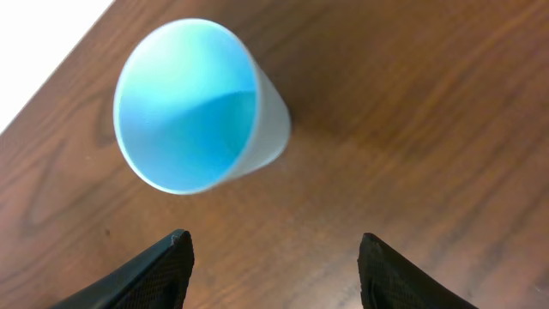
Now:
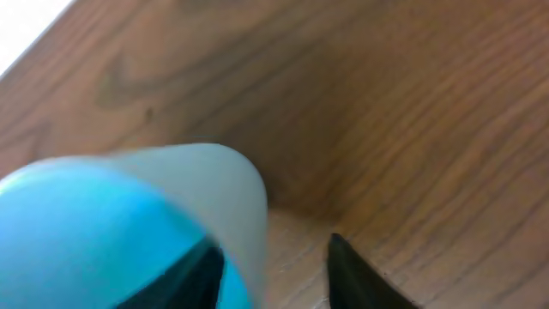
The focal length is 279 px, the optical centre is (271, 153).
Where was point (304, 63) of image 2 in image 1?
[315, 26]
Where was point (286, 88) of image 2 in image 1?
[302, 47]
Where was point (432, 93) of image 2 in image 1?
[413, 44]
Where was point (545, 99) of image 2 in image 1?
[496, 43]
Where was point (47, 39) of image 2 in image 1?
[108, 18]
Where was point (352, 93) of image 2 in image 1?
[353, 47]
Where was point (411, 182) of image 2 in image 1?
[397, 111]
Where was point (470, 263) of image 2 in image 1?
[439, 167]
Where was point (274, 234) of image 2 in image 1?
[295, 157]
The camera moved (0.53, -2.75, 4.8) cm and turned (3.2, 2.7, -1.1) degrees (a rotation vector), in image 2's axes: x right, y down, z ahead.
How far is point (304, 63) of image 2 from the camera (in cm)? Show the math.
Same point in image 1: (315, 26)
Lens distortion: small
Without the rotation = (315, 26) rotated by (-3.2, -2.7, 1.1) degrees = (303, 46)
Disparity in y = 46 − 63 = -17 px
Pixels from centre = 46 − 153 = -107 px
Depth = (focal length × move down − pixels from centre × move ahead) ÷ disparity = (279 × (-2.75) − (-107) × 4.8) ÷ (-17) = (-767.25 − (-513.6)) ÷ (-17) = -253.65 ÷ (-17) = 14.9 cm
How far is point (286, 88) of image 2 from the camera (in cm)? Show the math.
Same point in image 1: (302, 47)
Lens distortion: small
Without the rotation = (302, 47) rotated by (-3.2, -2.7, 1.1) degrees = (290, 65)
Disparity in y = 65 − 88 = -23 px
Pixels from centre = 65 − 153 = -88 px
Depth = (focal length × move down − pixels from centre × move ahead) ÷ disparity = (279 × (-2.75) − (-88) × 4.8) ÷ (-23) = (-767.25 − (-422.4)) ÷ (-23) = -344.85 ÷ (-23) = 15.0 cm
